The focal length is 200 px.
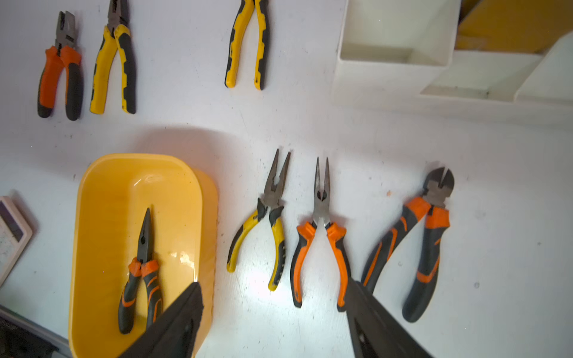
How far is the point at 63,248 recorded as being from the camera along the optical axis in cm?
32.1

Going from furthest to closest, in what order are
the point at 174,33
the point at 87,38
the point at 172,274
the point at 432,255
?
the point at 87,38, the point at 174,33, the point at 172,274, the point at 432,255

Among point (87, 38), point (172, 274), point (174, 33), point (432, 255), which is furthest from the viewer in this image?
point (87, 38)

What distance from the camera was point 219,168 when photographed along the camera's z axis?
0.280 meters

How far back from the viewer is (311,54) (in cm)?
26.6

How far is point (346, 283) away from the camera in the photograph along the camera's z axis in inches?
9.12

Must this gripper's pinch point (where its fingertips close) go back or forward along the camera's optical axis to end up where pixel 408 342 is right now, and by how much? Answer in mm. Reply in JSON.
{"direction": "back", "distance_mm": 35}

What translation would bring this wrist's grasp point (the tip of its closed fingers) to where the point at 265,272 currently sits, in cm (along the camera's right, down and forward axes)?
(-1.8, 6.5, 16.9)

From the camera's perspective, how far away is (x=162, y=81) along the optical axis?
303 millimetres

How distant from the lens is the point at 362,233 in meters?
0.245

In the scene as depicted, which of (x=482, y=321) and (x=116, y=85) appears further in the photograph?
(x=116, y=85)

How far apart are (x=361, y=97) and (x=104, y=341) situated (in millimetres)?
427

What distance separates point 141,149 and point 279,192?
0.222m

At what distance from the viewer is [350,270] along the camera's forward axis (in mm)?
235

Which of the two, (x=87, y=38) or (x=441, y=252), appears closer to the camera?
(x=441, y=252)

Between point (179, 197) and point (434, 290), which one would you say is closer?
point (434, 290)

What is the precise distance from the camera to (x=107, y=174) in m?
0.260

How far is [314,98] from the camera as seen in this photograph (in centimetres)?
26.2

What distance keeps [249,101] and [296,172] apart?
0.113 m

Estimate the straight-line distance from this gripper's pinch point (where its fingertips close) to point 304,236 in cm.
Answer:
14.2

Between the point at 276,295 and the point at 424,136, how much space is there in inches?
10.21

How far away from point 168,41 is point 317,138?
0.877 ft

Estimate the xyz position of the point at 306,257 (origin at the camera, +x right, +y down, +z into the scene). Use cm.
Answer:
(3.6, 9.4, 25.5)

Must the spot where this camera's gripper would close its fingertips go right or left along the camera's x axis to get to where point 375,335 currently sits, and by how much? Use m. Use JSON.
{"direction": "right", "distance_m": 0.035}

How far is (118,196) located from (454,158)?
0.439 meters

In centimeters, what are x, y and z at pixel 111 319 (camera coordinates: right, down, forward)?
(-23.6, 18.5, 28.2)

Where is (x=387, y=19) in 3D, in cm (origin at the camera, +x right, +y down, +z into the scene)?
(10.3, -14.1, 19.0)
